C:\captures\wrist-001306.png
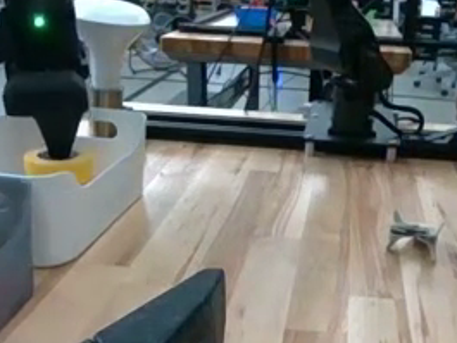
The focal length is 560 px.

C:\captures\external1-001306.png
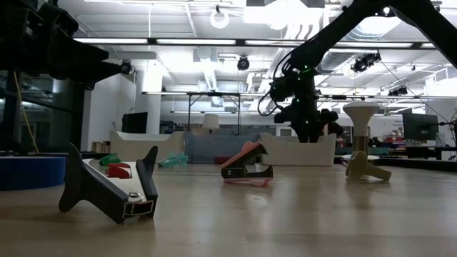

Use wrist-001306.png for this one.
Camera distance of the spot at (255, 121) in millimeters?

814 mm

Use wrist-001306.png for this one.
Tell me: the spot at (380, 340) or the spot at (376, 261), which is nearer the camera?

the spot at (380, 340)

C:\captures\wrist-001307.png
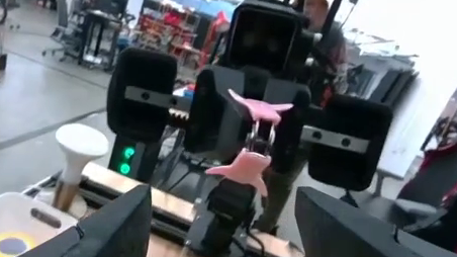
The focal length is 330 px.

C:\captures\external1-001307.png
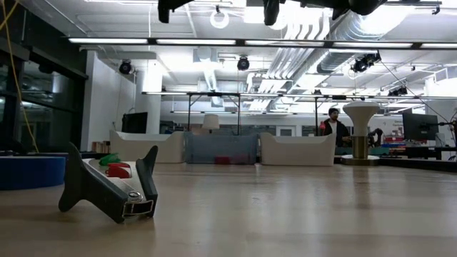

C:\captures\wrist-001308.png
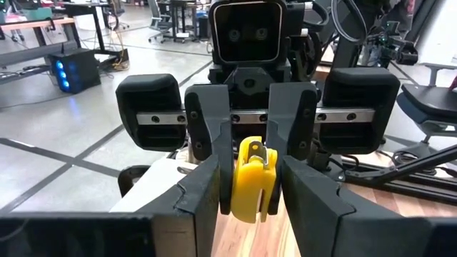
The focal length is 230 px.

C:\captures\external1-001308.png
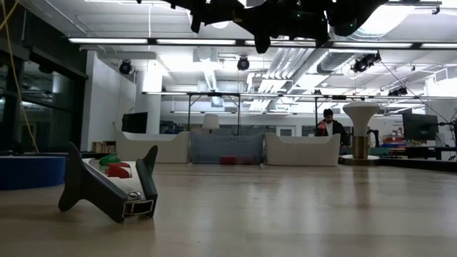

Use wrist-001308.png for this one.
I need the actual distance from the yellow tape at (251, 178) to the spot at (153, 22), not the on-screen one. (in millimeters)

6893 mm

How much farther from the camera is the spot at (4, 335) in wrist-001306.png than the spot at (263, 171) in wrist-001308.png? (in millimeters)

295 mm

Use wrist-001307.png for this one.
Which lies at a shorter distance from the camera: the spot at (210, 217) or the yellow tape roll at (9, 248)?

the yellow tape roll at (9, 248)

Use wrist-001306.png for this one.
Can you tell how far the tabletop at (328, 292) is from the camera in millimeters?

424 mm

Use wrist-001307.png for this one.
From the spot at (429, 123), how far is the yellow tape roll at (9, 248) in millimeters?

4791 mm

